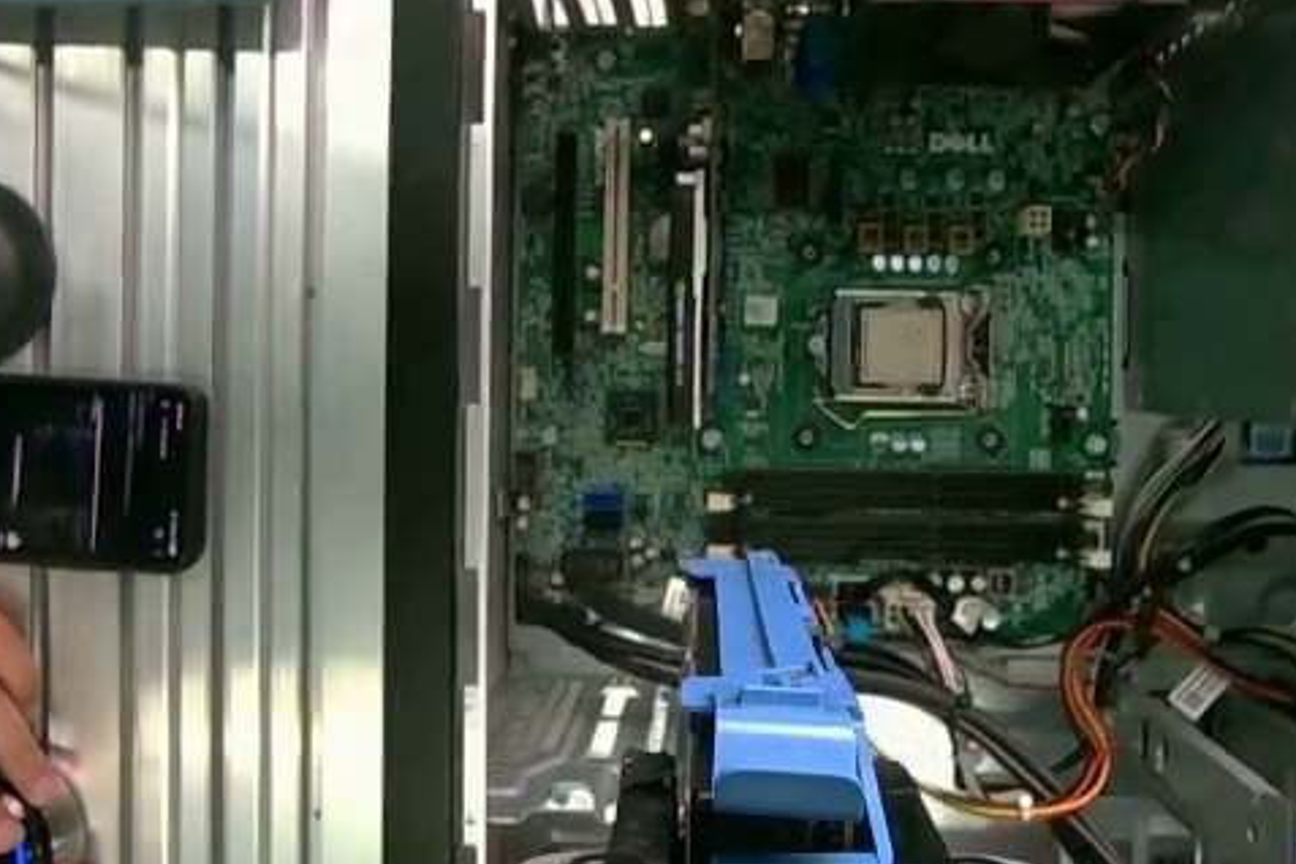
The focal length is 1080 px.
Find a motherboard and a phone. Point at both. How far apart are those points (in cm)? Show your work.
Motherboard: at (816, 302), depth ≈ 43.8 cm
Phone: at (1, 465), depth ≈ 44.8 cm
Difference across the image ≈ 34.8 cm
Depth difference = 44.8 − 43.8 = 1.0 cm
Straight-line distance = √(difference across the image² + depth difference²) = √(34.8² + 1.0²) = 34.8 cm
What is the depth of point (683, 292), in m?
0.37
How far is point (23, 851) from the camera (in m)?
0.43
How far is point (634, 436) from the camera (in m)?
0.44
